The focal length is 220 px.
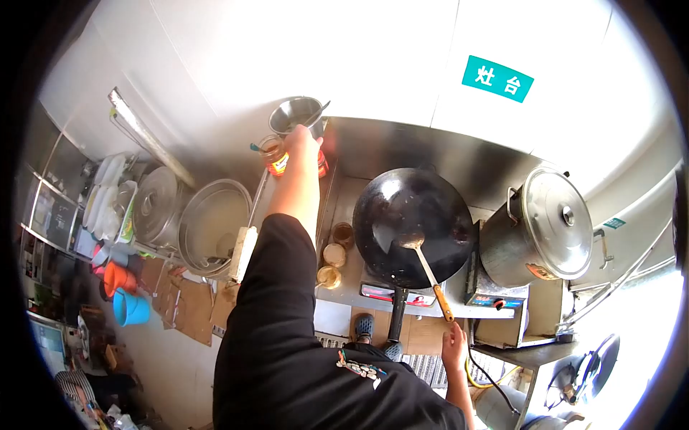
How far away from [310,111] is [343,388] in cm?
64.9

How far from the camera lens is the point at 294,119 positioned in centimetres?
61.1

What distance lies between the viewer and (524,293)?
70.8 cm

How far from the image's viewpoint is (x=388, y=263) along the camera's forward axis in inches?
26.05

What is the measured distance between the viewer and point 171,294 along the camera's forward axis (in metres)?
1.400

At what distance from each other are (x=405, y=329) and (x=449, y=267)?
2.640ft

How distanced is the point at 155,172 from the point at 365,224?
114.2cm

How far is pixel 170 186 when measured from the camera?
0.789m

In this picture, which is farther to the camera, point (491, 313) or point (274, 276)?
point (491, 313)

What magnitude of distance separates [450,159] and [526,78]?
1.849 ft

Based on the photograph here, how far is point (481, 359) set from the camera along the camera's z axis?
1.050 m

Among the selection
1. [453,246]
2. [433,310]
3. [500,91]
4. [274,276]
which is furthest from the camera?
[433,310]

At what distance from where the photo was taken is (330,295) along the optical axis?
82.6cm

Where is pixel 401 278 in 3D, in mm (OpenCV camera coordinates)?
(147, 170, 632)

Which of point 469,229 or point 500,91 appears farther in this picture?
point 469,229

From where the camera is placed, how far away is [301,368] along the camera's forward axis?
0.168m

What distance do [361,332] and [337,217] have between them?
711mm

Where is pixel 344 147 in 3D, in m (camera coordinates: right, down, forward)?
(-0.031, -0.345, 1.001)

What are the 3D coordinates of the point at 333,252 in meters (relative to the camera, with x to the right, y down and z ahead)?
(-0.066, 0.115, 0.805)

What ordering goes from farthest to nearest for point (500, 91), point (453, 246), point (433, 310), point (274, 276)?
1. point (433, 310)
2. point (453, 246)
3. point (500, 91)
4. point (274, 276)

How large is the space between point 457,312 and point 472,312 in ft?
0.285

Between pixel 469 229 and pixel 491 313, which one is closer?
pixel 469 229

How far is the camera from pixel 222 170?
0.767 metres
